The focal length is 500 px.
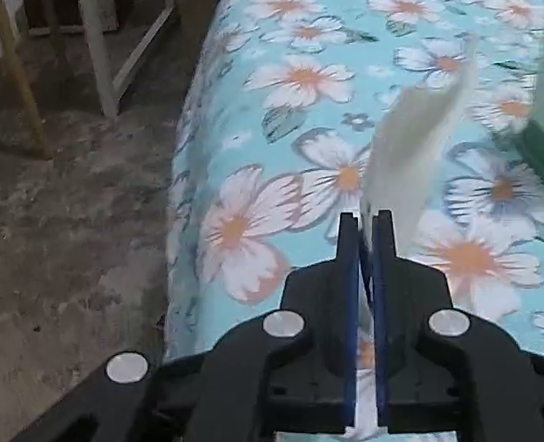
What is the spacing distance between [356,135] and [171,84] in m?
1.060

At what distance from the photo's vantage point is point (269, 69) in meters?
0.315

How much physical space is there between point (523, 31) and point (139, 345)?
0.673 metres

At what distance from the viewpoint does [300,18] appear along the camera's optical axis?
374 millimetres

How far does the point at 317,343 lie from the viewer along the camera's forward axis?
0.082 metres

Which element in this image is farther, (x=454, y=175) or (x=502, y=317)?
(x=454, y=175)

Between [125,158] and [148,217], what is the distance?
0.185 metres

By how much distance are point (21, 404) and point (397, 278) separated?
2.498ft

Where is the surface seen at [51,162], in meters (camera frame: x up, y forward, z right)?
(0.103, 1.031, -0.493)

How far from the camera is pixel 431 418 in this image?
0.071 meters

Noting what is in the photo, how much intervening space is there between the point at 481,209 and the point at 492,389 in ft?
0.593

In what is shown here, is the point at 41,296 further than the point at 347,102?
Yes

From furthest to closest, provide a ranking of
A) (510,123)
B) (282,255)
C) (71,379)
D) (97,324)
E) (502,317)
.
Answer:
1. (97,324)
2. (71,379)
3. (510,123)
4. (282,255)
5. (502,317)

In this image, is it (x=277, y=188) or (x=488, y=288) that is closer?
(x=488, y=288)

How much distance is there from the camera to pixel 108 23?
141.3 centimetres

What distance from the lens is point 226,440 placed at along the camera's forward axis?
0.061m

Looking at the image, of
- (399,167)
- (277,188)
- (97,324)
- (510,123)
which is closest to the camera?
(399,167)

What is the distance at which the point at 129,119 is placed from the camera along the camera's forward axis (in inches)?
44.63

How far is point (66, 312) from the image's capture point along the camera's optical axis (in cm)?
78.3

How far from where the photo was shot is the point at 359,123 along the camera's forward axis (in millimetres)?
274

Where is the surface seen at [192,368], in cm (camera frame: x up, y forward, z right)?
(-2.5, 8.2, -1.4)

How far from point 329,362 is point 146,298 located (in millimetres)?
767

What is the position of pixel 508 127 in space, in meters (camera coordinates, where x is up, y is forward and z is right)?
(0.053, 0.275, 0.143)
